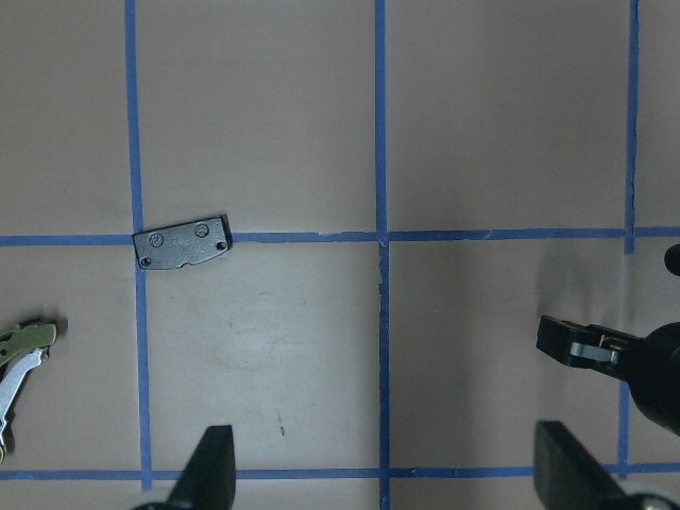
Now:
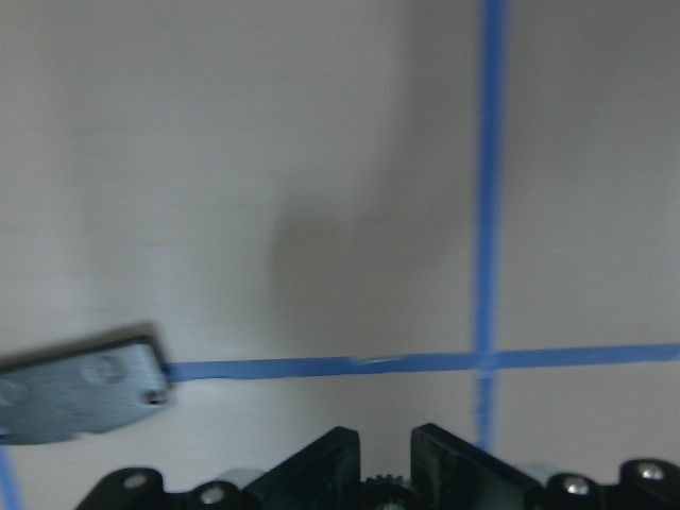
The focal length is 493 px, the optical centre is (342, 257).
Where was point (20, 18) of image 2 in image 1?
[183, 79]
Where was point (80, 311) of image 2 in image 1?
[191, 205]
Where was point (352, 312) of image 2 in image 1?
[317, 208]
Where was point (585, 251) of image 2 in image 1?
[428, 180]
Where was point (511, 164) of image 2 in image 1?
[388, 138]
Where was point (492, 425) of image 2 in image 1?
[391, 274]
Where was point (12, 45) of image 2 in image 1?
[178, 89]
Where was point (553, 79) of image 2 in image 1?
[403, 101]
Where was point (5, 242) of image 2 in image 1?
[163, 171]
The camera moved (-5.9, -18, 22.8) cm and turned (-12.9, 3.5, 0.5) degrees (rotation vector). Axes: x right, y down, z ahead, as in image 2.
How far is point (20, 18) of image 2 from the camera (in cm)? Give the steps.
Same point in image 1: (183, 79)
Lens distortion: small
Corrected for the turn = (183, 79) rotated by (12.9, -3.5, -0.5) degrees = (125, -65)
Shift in x = 125 - 20 = 105 px
Pixels from centre = 125 - 342 = -217 px
Depth = (focal length * move right - pixels from centre * move ahead) / shift = (493 * (-5.9) - (-217) * 22.8) / 105 = (-2908.7 - (-4947.6)) / 105 = 2038.9 / 105 = 19.4 cm
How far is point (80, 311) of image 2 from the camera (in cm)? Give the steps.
Same point in image 1: (191, 205)
Lens distortion: small
Corrected for the turn = (191, 205) rotated by (12.9, -3.5, -0.5) degrees = (147, 87)
Shift in y = 87 - 311 = -224 px
Pixels from centre = 87 - 257 = -170 px
Depth = (focal length * move down - pixels from centre * move ahead) / shift = (493 * (-18) - (-170) * 22.8) / (-224) = (-8874 - (-3876)) / (-224) = -4998 / (-224) = 22.3 cm
